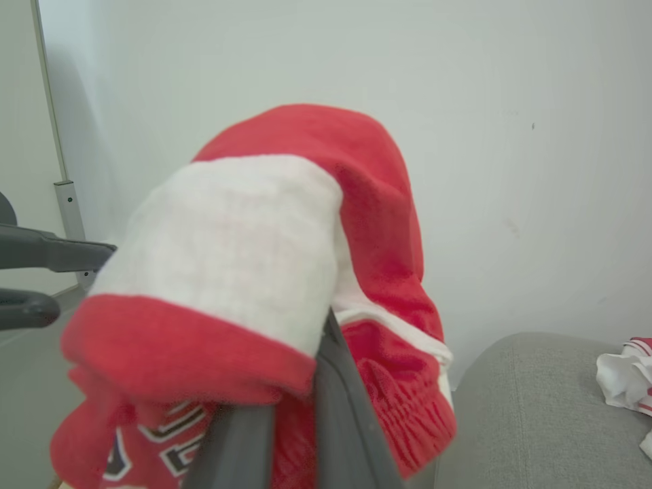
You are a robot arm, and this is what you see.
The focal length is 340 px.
A string stretched from the point at <577, 369> to the point at <485, 38> would measure 47.2 cm.
In camera coordinates, the point at <577, 369> has a depth of 38.0 cm.
Comparing how far the point at <647, 424> and the point at <52, 354> are from the camera, the farther is the point at <52, 354>.
The distance from the camera to the point at <89, 32> comes out to 79.3 cm.
From the look of it, the point at <220, 37> is 66.9 cm from the camera.
